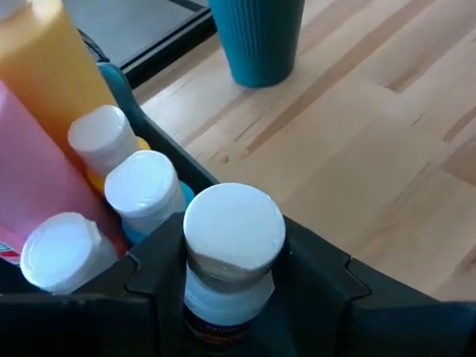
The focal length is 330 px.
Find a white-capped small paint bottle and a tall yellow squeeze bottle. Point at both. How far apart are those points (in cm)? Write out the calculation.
White-capped small paint bottle: pixel (143, 190), depth ~ 11.5 cm
Tall yellow squeeze bottle: pixel (18, 43), depth ~ 12.3 cm
Gap across the image ~ 7.4 cm
Depth gap = 12.3 - 11.5 = 0.8 cm
Total distance = sqrt(gap across the image**2 + depth gap**2) = sqrt(7.4**2 + 0.8**2) = 7.4 cm
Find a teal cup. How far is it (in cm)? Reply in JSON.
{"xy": [258, 15], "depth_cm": 22.0}
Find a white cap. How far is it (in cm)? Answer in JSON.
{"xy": [68, 253], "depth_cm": 10.7}
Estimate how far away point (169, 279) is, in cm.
7.3
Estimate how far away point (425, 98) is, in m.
0.237
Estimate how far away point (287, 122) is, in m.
0.252
